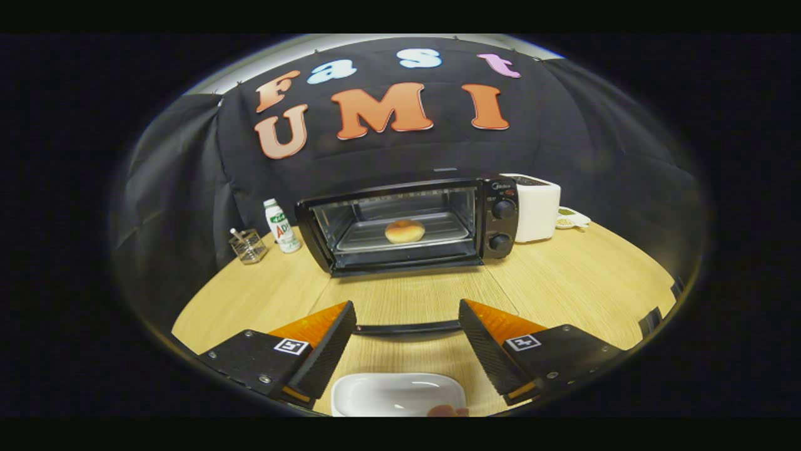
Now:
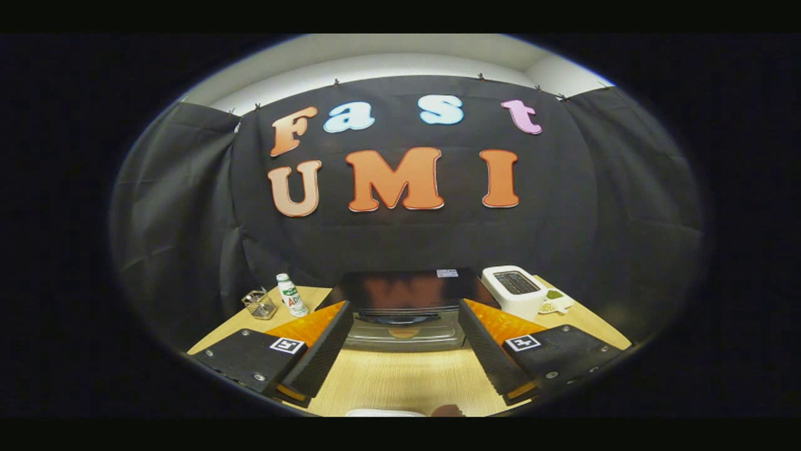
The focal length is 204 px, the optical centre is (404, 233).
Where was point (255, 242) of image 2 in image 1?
[246, 194]
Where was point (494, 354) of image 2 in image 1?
on the gripper
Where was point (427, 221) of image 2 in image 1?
[418, 142]
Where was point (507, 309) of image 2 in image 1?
[521, 205]
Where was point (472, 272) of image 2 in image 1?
[473, 170]
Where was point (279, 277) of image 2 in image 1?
[266, 202]
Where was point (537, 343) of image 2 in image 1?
on the gripper
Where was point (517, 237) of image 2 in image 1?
[517, 154]
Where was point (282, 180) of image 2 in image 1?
[269, 128]
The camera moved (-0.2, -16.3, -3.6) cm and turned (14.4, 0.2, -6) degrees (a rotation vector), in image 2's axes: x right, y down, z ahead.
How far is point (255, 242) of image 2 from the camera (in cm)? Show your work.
Match in image 1: (246, 194)
Lens distortion: too large to triangulate
Depth ≈ 86.5 cm
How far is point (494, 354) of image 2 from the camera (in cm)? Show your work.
Match in image 1: it moves with the camera, so can't triangulate
Depth ≈ 7.6 cm
